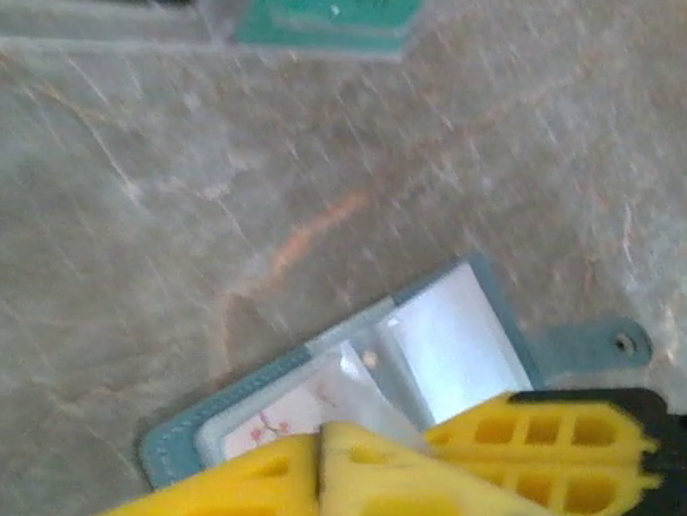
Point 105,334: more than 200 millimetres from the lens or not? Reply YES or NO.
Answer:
NO.
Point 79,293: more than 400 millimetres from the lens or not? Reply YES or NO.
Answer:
NO.
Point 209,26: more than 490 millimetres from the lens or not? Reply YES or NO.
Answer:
NO.
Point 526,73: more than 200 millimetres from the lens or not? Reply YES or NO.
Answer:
YES.
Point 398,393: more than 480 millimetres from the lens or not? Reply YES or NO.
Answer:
NO.
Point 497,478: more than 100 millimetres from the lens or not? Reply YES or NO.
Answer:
YES.
